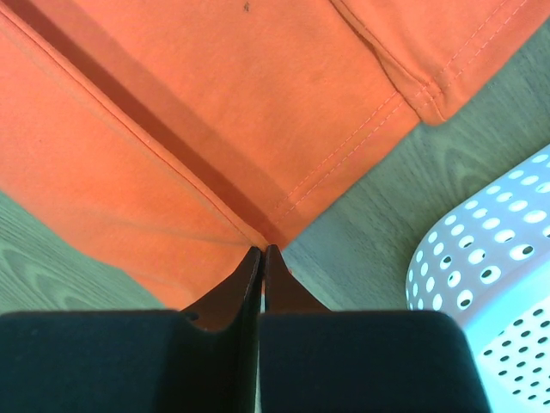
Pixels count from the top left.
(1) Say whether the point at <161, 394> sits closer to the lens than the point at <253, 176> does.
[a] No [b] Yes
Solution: [b]
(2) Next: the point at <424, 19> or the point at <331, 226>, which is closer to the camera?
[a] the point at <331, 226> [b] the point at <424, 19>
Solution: [b]
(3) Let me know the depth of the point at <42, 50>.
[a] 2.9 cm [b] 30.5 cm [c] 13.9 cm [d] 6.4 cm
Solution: [c]
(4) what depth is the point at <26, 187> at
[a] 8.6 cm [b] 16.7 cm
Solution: [b]
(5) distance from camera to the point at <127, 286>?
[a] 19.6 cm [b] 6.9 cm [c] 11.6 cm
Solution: [a]
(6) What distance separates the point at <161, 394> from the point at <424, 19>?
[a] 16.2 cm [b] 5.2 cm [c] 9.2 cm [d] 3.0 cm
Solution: [a]
